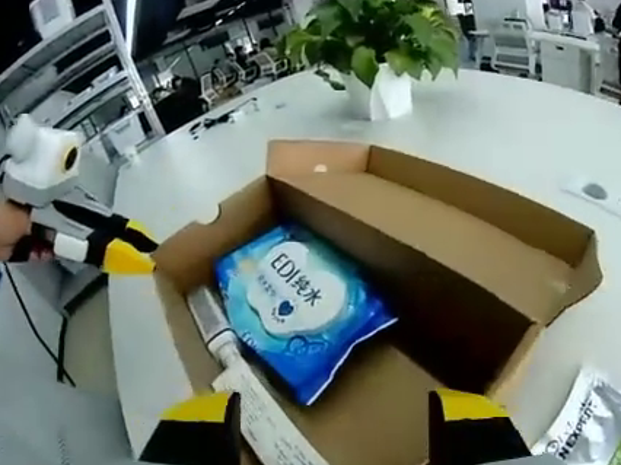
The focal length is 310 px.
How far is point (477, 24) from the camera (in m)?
3.554
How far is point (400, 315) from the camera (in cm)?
23.2
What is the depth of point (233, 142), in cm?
77.5
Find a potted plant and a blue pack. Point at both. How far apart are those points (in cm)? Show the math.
Potted plant: pixel (369, 40), depth ~ 45.0 cm
Blue pack: pixel (301, 308), depth ~ 24.5 cm
Difference in the image plane ~ 44.6 cm
Depth difference = 45.0 - 24.5 = 20.5 cm
Total distance = sqrt(difference in the image plane**2 + depth difference**2) = sqrt(44.6**2 + 20.5**2) = 49.1 cm
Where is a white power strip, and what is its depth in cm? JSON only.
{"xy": [586, 191], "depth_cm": 29.7}
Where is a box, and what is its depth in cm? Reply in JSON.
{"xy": [475, 264], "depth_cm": 18.0}
